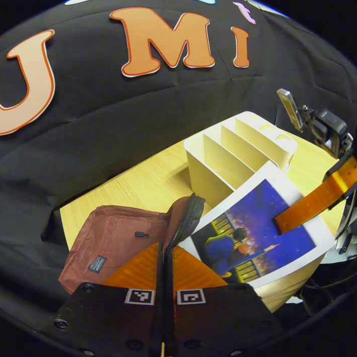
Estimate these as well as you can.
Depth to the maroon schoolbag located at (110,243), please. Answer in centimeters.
32
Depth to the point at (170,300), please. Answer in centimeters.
6
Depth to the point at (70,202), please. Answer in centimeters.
55
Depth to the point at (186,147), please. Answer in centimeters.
43
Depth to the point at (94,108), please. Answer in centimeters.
36
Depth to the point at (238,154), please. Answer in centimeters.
48
